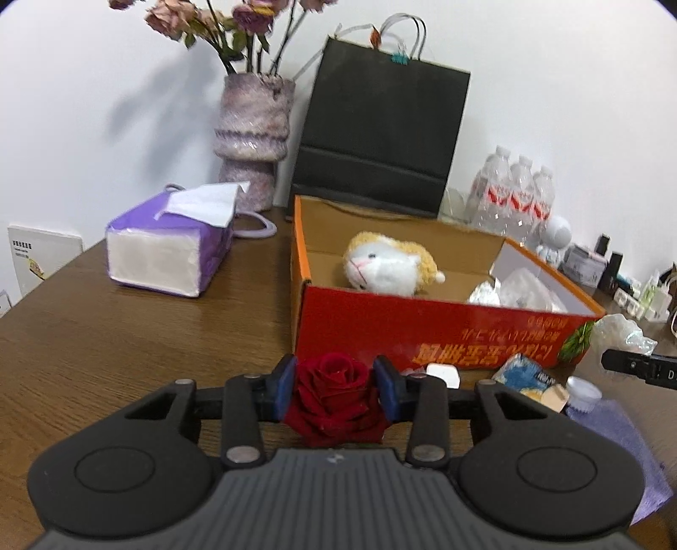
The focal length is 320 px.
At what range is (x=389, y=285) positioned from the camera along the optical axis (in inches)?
10.22

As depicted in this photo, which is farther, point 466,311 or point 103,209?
point 103,209

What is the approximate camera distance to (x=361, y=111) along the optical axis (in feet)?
1.488

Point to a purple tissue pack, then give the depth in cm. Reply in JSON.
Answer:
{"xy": [169, 250], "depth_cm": 24.2}

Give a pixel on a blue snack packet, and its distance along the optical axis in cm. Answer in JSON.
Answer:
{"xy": [524, 375], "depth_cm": 22.4}

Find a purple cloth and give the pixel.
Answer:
(621, 440)

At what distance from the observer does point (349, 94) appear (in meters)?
0.441

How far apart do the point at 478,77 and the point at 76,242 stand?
3.471 feet

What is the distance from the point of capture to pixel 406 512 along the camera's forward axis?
4.3cm

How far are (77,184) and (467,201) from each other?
945mm

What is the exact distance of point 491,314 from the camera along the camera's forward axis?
0.695ft

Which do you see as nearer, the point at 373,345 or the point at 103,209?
the point at 373,345

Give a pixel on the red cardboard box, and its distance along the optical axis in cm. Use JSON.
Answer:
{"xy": [422, 326], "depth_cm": 20.8}

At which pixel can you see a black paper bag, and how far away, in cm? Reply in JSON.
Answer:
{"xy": [380, 131], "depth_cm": 46.7}

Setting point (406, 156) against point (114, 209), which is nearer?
point (406, 156)

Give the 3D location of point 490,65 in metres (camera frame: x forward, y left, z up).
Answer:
(0.482, -0.318, 0.456)

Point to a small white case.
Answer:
(444, 375)

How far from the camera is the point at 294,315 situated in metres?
0.220

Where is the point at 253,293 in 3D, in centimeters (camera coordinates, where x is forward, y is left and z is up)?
(29.8, 8.1, -0.8)

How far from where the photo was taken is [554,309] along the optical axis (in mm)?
233

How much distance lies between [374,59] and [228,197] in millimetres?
353

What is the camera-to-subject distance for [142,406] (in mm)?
75

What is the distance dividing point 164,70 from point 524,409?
765mm
